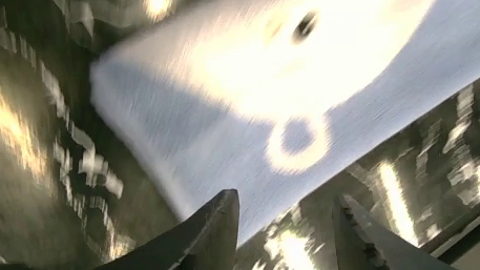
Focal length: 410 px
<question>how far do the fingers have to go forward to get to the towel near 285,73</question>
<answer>82mm</answer>
